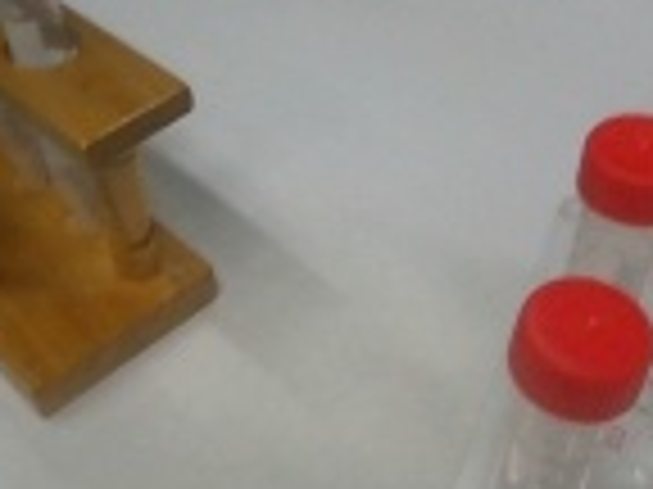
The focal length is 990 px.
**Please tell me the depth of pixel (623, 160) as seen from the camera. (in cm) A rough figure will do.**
It's about 18 centimeters away.

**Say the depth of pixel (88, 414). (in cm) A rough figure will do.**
It's about 29 centimeters away.

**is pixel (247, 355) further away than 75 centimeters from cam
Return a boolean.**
false

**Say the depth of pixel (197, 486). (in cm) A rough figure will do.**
27 centimeters, roughly.

